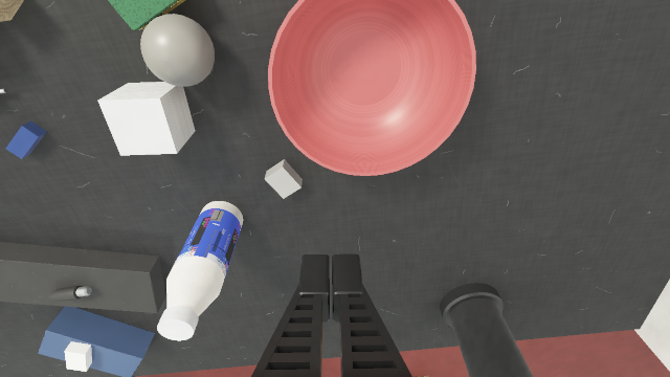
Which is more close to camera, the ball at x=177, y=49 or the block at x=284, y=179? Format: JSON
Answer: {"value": "ball"}
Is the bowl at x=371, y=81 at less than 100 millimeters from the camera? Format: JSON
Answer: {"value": false}
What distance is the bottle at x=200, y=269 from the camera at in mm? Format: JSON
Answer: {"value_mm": 316}
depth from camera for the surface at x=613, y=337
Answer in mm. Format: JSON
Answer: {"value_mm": 1666}
